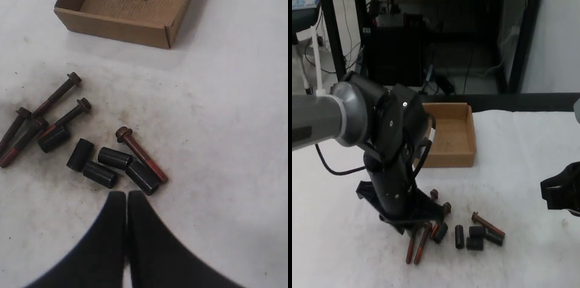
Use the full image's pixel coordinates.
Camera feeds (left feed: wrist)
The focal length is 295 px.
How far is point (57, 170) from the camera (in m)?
0.334
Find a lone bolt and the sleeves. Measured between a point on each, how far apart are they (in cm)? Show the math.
Lone bolt: at (141, 152), depth ≈ 30.6 cm
Sleeves: at (99, 165), depth ≈ 31.3 cm
Difference in the image plane ≈ 4.6 cm
Depth difference = 31.3 - 30.6 = 0.7 cm
Distance = √(difference in the image plane² + depth difference²) = √(4.6² + 0.7²) = 4.7 cm
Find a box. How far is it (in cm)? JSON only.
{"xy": [114, 27], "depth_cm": 35.5}
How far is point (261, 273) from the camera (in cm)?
25.0
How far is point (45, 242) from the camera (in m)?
0.307
